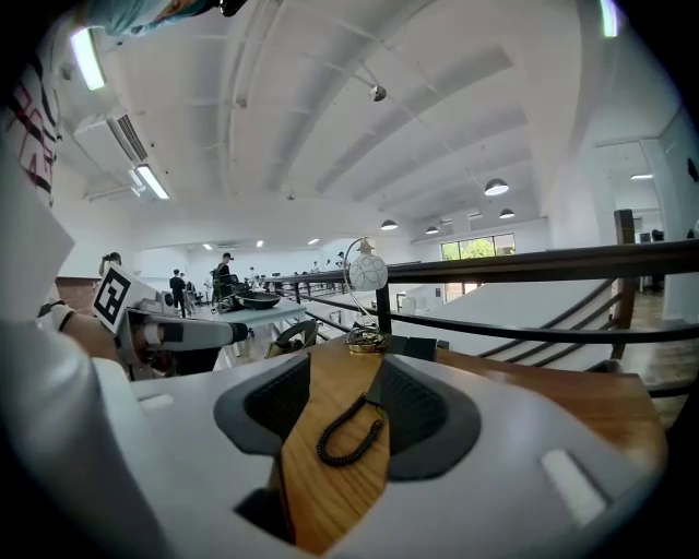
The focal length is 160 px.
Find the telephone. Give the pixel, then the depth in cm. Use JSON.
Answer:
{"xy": [417, 347], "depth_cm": 39.4}

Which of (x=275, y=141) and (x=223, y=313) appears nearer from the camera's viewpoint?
(x=223, y=313)

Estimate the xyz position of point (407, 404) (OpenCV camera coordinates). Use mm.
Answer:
(30, 62, 66)

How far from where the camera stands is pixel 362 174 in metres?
4.341

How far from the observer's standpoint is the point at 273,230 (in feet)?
15.381

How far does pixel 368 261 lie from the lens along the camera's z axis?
55.5 centimetres

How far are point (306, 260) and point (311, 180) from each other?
2.564 metres

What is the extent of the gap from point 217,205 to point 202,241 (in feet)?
3.749

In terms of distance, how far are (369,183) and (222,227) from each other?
4661 mm

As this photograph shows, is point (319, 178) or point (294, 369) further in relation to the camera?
point (319, 178)

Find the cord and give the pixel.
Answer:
(323,450)

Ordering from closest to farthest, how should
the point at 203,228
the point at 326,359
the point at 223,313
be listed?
the point at 326,359 < the point at 223,313 < the point at 203,228

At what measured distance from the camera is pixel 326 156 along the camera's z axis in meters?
3.561

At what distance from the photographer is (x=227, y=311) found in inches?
58.07

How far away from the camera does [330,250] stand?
18.233 feet

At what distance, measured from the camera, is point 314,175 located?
421.0cm

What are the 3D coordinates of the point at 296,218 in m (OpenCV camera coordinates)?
(-1.534, -1.815, 4.916)

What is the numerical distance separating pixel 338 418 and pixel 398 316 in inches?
21.95

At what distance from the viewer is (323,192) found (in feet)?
16.614
